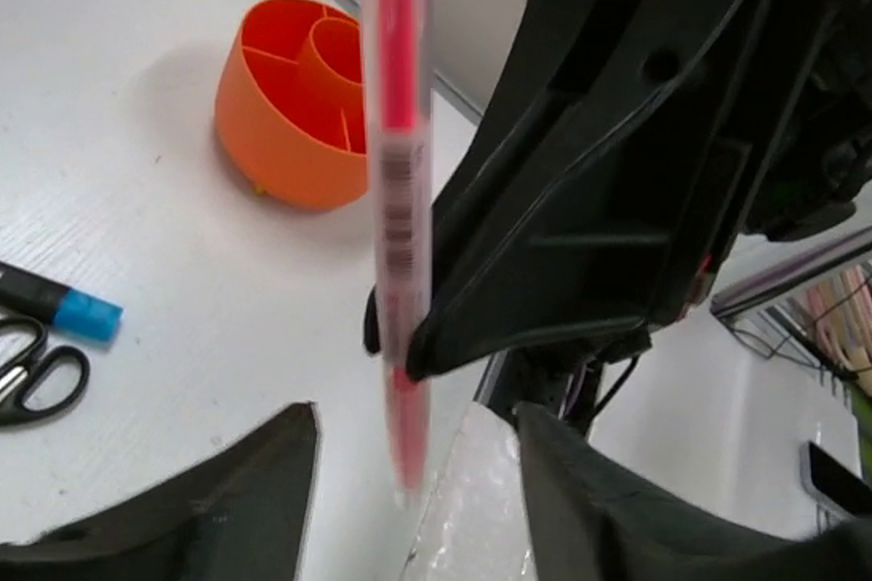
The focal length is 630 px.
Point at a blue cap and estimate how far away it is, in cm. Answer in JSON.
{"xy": [90, 317], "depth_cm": 38.4}
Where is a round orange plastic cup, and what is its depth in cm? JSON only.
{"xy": [288, 96], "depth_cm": 46.5}
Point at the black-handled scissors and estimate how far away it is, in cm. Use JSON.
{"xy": [5, 389], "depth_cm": 35.2}
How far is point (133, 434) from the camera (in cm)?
38.5
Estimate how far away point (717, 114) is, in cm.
14.6
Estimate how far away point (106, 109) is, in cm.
46.2
